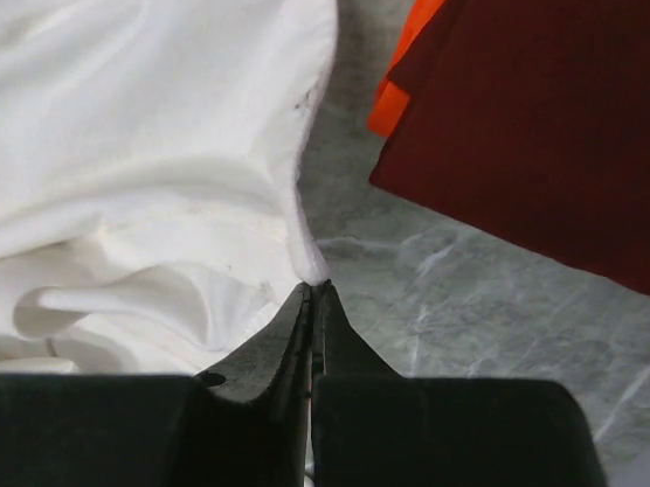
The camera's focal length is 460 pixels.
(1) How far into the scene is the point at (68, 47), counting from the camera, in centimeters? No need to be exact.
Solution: 19 centimeters.
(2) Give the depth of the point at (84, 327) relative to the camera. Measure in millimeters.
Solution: 237 millimeters.
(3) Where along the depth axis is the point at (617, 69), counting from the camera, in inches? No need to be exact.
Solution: 5 inches.
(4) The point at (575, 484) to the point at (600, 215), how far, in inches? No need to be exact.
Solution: 6 inches.
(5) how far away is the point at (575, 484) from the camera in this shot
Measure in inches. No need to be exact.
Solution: 1 inch.
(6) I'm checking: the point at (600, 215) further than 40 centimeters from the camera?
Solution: Nope.
